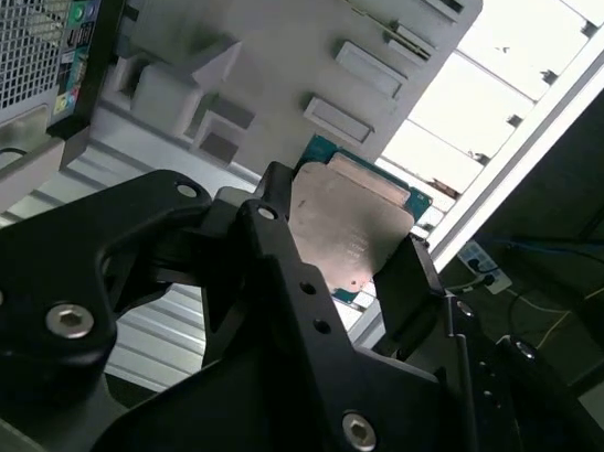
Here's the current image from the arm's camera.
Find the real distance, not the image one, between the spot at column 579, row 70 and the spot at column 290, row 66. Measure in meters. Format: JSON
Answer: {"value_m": 0.223}
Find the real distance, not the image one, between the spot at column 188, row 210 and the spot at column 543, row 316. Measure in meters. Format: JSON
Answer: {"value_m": 1.623}
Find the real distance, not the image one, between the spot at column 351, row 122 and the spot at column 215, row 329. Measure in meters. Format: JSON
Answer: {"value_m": 0.278}
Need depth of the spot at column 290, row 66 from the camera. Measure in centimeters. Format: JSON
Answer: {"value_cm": 34.4}
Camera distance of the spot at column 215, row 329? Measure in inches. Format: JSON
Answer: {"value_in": 4.1}
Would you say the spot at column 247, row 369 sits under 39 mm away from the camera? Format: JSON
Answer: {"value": false}
